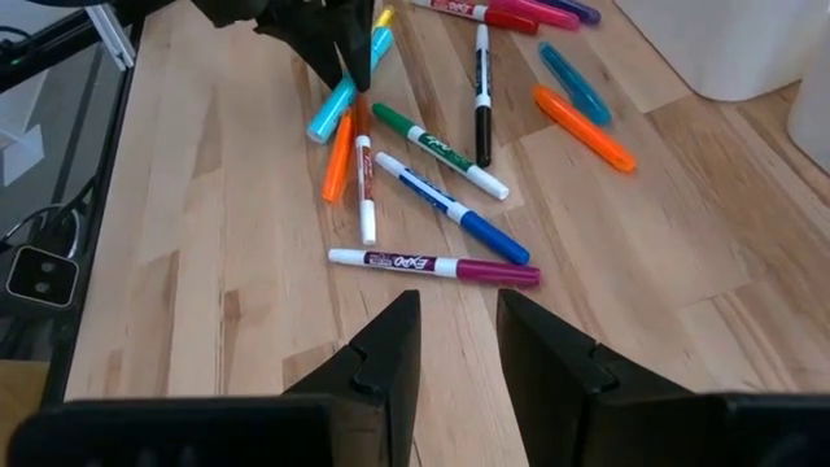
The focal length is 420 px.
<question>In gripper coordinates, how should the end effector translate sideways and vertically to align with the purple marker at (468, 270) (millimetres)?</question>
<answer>Right by 16 millimetres, then down by 48 millimetres</answer>
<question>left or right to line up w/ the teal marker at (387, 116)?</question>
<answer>Left</answer>
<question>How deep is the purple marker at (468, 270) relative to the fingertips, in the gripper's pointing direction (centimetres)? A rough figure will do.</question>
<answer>About 12 centimetres</answer>
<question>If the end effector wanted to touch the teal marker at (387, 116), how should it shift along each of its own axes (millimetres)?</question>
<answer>Left by 38 millimetres, then up by 28 millimetres, then forward by 235 millimetres</answer>
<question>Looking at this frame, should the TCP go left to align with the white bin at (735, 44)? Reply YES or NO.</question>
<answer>NO</answer>
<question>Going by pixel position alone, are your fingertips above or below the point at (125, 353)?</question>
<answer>Above</answer>
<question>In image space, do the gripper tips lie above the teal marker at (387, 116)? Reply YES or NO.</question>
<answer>NO</answer>
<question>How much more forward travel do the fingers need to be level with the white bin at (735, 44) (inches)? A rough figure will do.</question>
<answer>About 5 inches</answer>
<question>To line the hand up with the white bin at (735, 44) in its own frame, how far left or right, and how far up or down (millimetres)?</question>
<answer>Right by 147 millimetres, then up by 72 millimetres</answer>
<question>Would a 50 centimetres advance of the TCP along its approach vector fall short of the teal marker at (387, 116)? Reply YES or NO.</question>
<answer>NO</answer>
